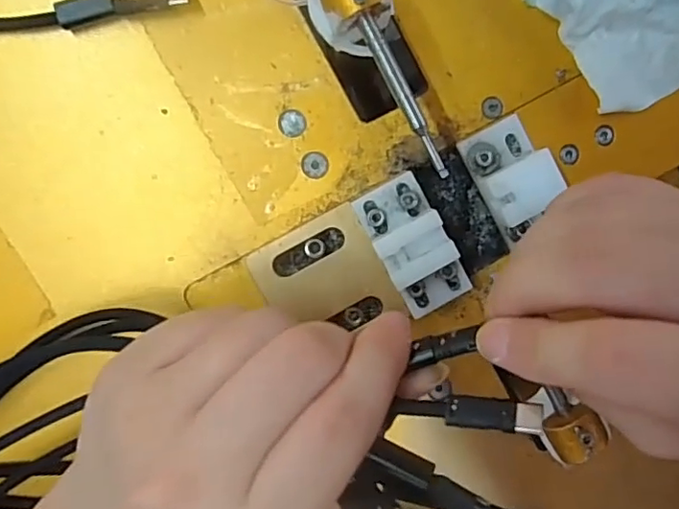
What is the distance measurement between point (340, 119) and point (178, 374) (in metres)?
0.115

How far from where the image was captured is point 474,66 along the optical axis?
21.9cm

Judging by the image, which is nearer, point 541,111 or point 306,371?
point 306,371

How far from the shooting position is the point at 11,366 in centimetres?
22.8

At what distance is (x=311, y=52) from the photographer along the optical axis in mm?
220

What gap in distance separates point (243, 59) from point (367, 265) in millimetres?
90

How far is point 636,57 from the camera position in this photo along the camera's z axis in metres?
0.200

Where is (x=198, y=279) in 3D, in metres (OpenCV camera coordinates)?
(-0.052, 0.009, 0.232)

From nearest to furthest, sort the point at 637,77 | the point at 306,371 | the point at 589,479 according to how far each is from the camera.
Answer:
the point at 306,371, the point at 637,77, the point at 589,479

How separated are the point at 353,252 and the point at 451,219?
0.138 feet

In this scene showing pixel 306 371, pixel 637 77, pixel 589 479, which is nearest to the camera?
pixel 306 371

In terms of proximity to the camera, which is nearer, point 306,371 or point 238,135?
point 306,371

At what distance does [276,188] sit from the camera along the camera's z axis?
228 millimetres

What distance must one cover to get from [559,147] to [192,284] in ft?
0.495

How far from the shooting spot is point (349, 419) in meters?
0.141

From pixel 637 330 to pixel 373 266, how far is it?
0.115 m

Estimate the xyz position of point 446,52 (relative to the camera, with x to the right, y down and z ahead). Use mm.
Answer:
(42, -80, 219)

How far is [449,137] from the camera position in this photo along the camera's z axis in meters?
0.222

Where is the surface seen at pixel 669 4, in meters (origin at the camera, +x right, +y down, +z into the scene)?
(0.120, -0.091, 0.188)

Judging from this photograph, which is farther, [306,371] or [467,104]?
[467,104]

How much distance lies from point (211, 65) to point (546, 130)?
12.9 centimetres

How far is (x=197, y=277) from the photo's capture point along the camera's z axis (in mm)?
232

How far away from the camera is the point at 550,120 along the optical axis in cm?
20.9
